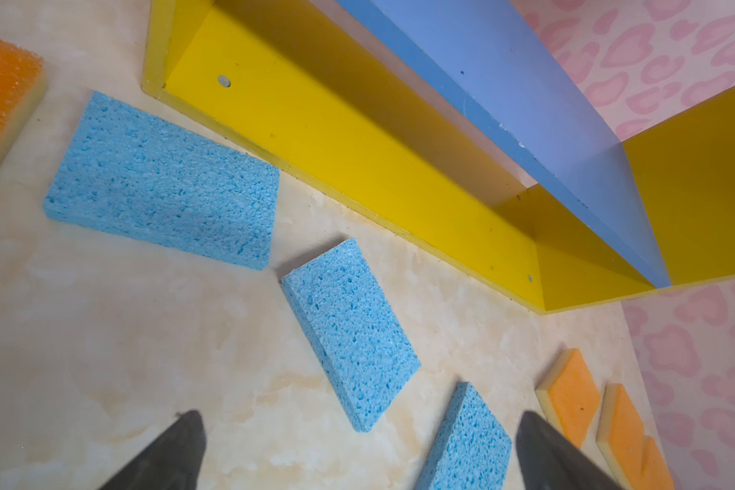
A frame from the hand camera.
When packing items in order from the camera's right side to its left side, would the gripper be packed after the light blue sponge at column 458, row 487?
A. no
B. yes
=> B
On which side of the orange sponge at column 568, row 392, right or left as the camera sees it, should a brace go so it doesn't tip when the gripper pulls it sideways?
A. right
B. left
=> B
